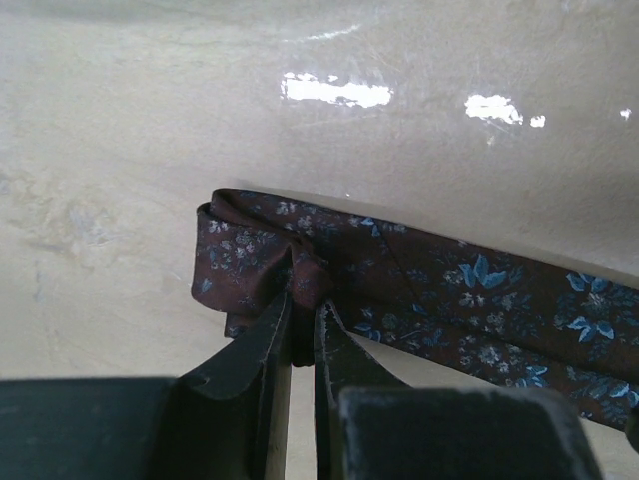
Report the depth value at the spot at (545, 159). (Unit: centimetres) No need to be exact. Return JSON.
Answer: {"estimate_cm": 13}
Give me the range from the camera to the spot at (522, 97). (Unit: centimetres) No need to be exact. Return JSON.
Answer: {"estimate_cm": 13}
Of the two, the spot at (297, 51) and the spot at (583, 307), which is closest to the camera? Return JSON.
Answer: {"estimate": "spot at (583, 307)"}
